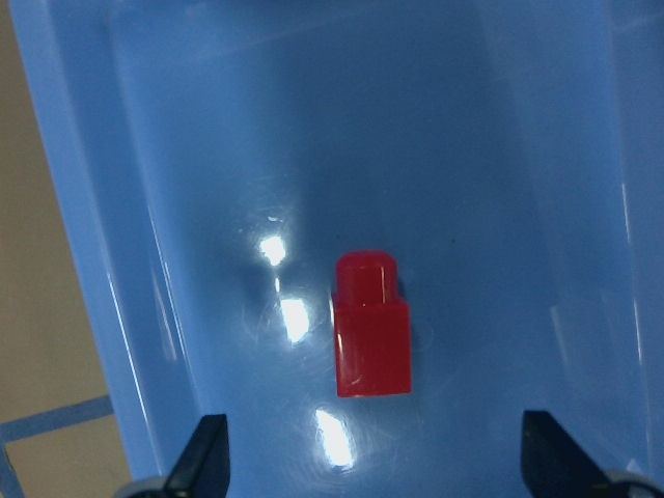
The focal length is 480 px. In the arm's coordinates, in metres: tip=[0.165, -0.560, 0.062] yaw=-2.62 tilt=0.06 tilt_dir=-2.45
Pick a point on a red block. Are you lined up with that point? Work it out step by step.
Red block: at (372, 336)
Going straight down, the gripper lands at: (360, 382)
Offset right in the image: about 0.005 m
Offset up in the image: about 0.019 m
Image right, in the arm's axes = (cos(yaw), sin(yaw)) = (cos(-2.62), sin(-2.62)) = (-0.867, -0.498)
Image up, in the arm's axes = (-sin(yaw), cos(yaw)) = (0.498, -0.867)
Move = offset right * image right + offset up * image up = 0.005 * (-0.867, -0.498) + 0.019 * (0.498, -0.867) = (0.005, -0.019) m
Target = tip + move = (0.165, -0.560) + (0.005, -0.019) = (0.170, -0.579) m
Length of the move = sqrt(0.005^2 + (-0.019)^2) = 0.01965 m
Lined up (within 0.02 m)? 0.01965 < 0.02, so yes
